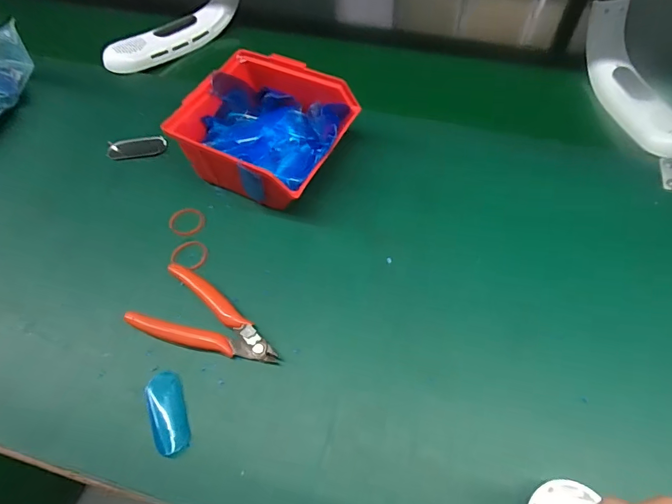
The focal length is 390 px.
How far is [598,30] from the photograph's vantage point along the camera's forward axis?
0.430 meters

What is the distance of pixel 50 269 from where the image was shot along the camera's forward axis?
0.339m

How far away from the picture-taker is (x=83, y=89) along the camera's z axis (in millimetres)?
467

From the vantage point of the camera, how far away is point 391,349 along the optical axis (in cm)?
29.4

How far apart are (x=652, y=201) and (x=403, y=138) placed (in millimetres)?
237

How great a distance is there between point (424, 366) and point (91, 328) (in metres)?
0.270

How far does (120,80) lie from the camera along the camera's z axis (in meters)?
0.488

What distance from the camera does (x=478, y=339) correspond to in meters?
0.294

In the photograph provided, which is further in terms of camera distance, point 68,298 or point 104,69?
point 104,69

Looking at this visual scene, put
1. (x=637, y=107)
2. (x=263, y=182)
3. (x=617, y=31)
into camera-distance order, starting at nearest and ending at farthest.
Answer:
(x=263, y=182) < (x=637, y=107) < (x=617, y=31)

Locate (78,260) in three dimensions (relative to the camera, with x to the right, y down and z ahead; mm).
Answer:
(-223, 8, 355)

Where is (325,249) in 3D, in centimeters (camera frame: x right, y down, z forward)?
(-0.8, -0.2, 34.3)

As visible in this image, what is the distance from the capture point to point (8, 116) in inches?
17.69

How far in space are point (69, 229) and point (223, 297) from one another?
17.3cm

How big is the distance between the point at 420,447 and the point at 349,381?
2.54 inches

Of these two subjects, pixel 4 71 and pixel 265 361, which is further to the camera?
pixel 4 71

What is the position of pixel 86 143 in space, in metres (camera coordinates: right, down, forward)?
(-0.273, -0.119, 0.450)

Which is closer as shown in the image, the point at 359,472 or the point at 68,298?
the point at 359,472

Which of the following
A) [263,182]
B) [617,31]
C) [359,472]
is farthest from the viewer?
[617,31]

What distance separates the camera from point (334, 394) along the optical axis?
11.02 inches

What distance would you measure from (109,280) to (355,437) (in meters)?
0.250

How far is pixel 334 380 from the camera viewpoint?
28.4 centimetres

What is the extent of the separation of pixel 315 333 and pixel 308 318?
0.046 feet
